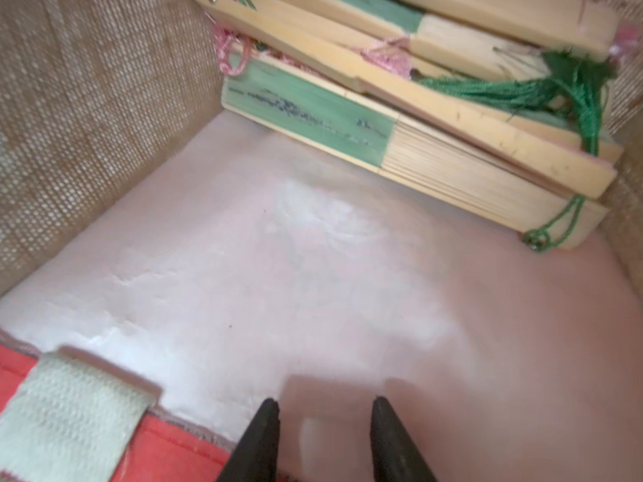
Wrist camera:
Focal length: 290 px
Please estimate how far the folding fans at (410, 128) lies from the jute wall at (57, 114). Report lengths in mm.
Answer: 153 mm
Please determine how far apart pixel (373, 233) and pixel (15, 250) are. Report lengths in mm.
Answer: 155 mm
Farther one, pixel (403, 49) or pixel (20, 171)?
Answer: pixel (403, 49)
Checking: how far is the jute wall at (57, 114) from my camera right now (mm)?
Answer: 116 mm
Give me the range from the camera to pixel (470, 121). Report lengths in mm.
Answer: 129 mm
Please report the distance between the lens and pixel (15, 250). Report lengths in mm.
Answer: 116 mm
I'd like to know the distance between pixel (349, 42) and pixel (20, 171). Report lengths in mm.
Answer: 148 mm
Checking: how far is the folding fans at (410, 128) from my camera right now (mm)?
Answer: 145 mm
